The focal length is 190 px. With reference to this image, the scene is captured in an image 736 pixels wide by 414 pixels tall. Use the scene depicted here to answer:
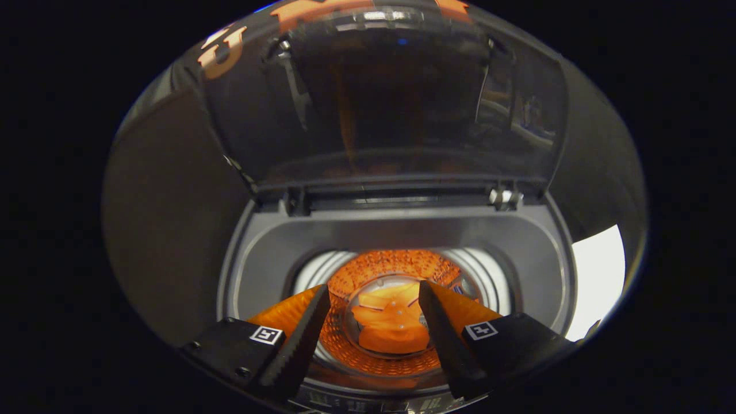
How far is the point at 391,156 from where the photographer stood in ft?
0.641

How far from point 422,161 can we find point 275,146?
173mm

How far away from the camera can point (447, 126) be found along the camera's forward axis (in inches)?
6.38

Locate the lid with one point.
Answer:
(385, 103)

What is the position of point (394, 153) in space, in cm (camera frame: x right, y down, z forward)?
(2.3, -7.0, 19.2)

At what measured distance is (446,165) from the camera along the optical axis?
0.650ft

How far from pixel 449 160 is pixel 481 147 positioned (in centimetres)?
4.4

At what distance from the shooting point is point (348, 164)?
0.674 ft

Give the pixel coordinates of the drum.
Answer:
[396,267]

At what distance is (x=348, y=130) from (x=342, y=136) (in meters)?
0.011

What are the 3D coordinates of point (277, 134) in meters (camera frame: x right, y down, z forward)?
(-0.109, -0.099, 0.172)

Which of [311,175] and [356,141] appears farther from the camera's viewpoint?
[311,175]

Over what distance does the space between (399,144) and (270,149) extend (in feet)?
0.500

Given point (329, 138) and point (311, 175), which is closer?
point (329, 138)

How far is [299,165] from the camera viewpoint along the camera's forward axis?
20.7cm

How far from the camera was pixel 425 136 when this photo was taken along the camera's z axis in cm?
17.4

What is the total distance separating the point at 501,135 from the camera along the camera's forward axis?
0.159 metres

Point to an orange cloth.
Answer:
[391, 322]

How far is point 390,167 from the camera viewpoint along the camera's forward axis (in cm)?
20.6

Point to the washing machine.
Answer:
[396,235]
